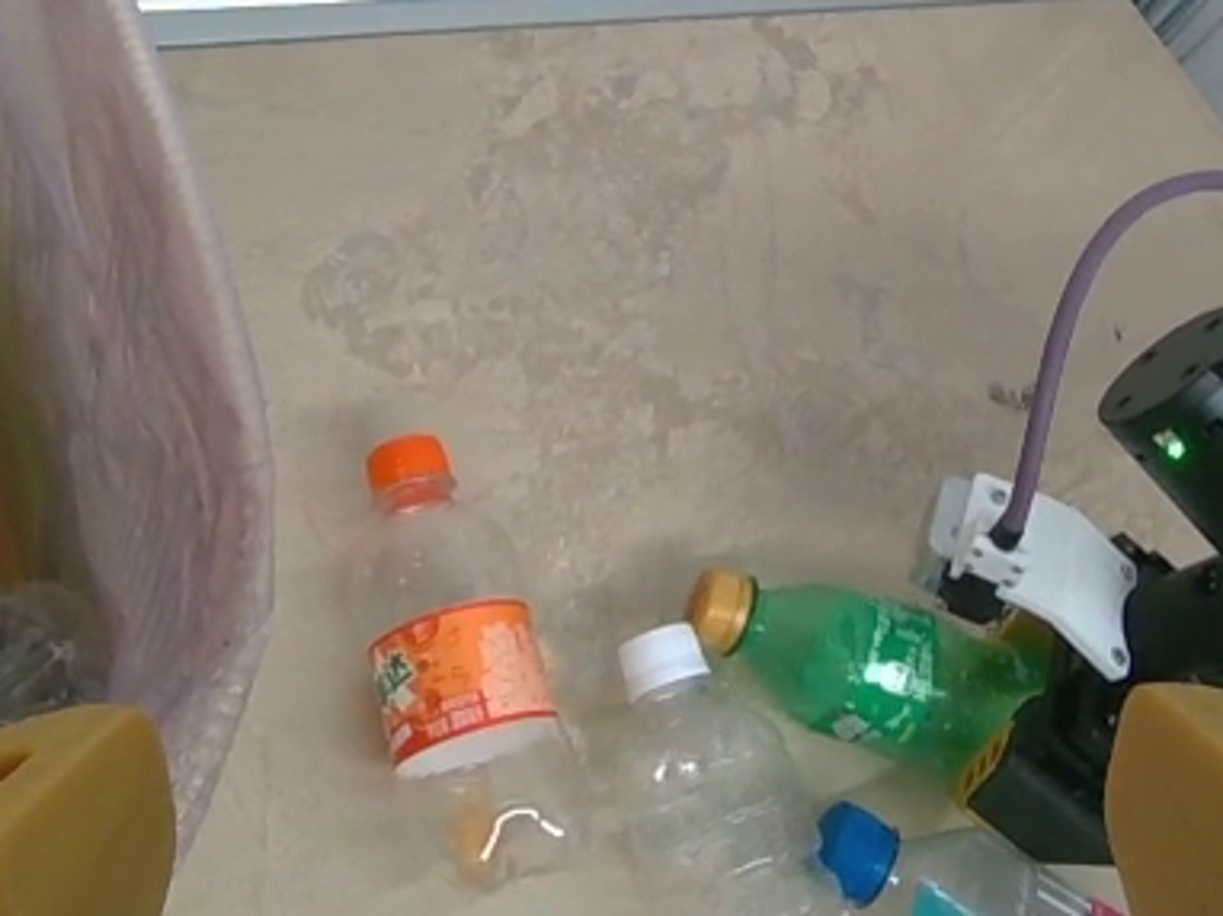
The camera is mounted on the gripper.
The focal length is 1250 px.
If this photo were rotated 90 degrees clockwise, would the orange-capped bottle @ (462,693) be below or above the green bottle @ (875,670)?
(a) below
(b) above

b

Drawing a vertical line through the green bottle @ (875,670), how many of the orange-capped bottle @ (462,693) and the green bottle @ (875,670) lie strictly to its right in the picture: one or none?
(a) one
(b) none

b

